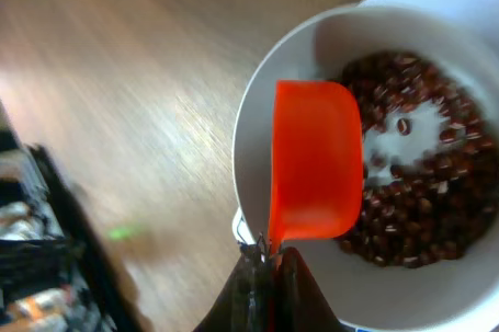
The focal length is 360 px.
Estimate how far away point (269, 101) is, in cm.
16.7
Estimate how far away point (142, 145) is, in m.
0.38
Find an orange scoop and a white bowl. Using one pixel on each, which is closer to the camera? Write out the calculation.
Orange scoop: pixel (316, 144), depth ≈ 10.1 cm
White bowl: pixel (392, 298), depth ≈ 13.8 cm
Depths: 10.1 < 13.8
Closer to the camera: orange scoop
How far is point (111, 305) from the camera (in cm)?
40.7
